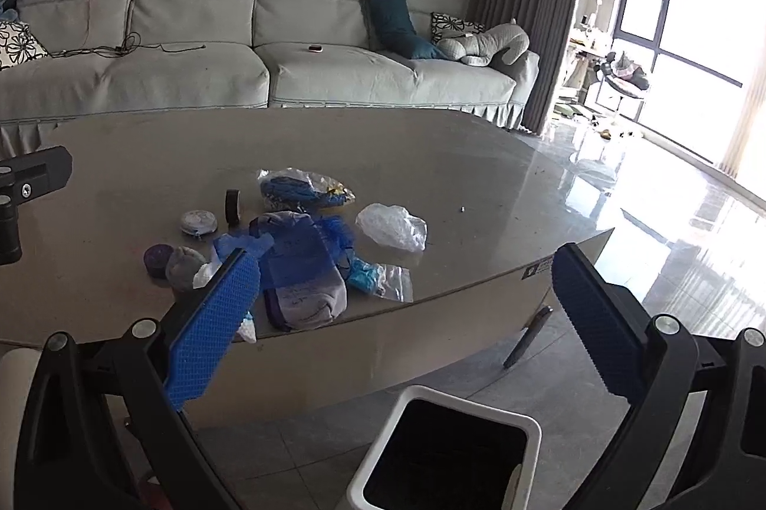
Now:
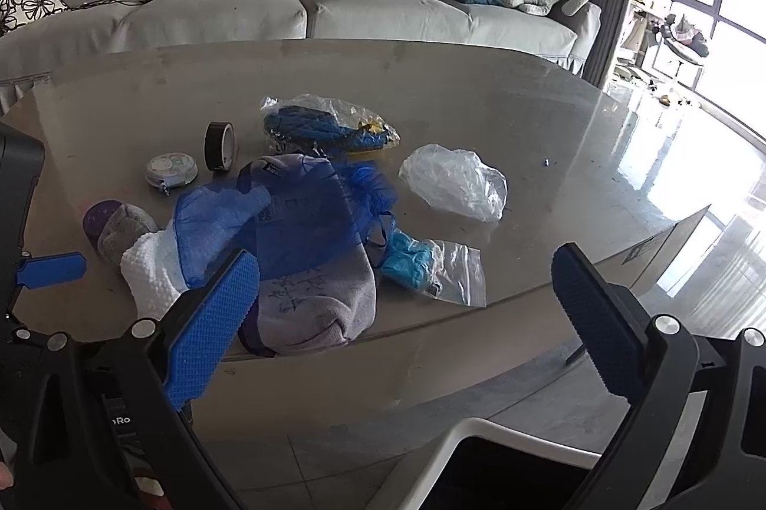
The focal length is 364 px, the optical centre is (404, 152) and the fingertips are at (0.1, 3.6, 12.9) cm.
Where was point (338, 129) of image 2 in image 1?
[313, 193]
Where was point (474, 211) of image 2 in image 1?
[405, 245]
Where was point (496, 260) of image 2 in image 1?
[420, 275]
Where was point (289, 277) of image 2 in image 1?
[293, 286]
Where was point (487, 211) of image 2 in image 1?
[414, 245]
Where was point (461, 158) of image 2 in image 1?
[395, 212]
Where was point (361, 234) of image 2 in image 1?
[335, 260]
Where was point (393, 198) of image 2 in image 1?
[353, 238]
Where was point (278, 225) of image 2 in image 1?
[281, 257]
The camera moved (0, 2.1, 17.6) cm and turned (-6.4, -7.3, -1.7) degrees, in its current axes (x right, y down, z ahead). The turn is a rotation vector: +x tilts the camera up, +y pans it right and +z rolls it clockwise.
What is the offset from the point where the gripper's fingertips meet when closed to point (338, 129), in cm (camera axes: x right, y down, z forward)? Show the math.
Same point in image 1: (313, 193)
Lens distortion: too large to triangulate
Estimated depth ≈ 36.3 cm
Right of the camera = (x - centre x) × depth / focal length = (338 - 404) × 36.3 / 364 = -6.6 cm
Down from the camera = (y - centre y) × depth / focal length = (129 - 152) × 36.3 / 364 = -2.3 cm
From the fingertips = (right, down, depth) - fingertips = (-6.6, -2.3, 36.3) - (0.1, 3.6, 12.9) = (-6.7, -5.9, 23.4) cm
Would closing now pinch that exact spot? no
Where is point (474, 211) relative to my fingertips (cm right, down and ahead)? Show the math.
Same point in image 1: (405, 245)
Lens distortion: too large to triangulate
Estimated depth ≈ 30.8 cm
Right of the camera ≈ 6.1 cm
Down from the camera ≈ 5.0 cm
From the fingertips = (right, down, depth) - fingertips = (6.1, 5.0, 30.8) - (0.1, 3.6, 12.9) = (6.0, 1.4, 17.9) cm
Would closing now pinch that exact spot? no
